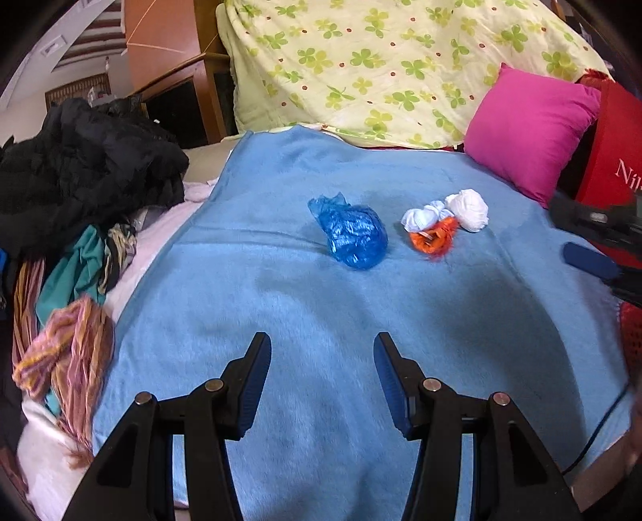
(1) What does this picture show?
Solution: A black gripper is poised over a bed-like surface covered in blue fabric, with a few small crumpled items on it and clothes piled to the left.
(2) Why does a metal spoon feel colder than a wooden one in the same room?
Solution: Metal conducts heat away from your hand faster than wood does, so it feels colder even at the same temperature.
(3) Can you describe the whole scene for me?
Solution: A blue blanket is spread out under black gripper fingers, with a crumpled blue plastic item and a small cluster of white and orange items lying on it. Behind them are a pale yellow fabric with a green leafy print and a bright pink pillow. A heap of dark and colourful clothes lies on the left, near some wooden furniture.
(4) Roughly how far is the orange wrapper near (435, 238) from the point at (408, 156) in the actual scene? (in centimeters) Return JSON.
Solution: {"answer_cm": 40.8}
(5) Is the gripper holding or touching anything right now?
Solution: No, the black gripper's fingers are open and nothing is between them.
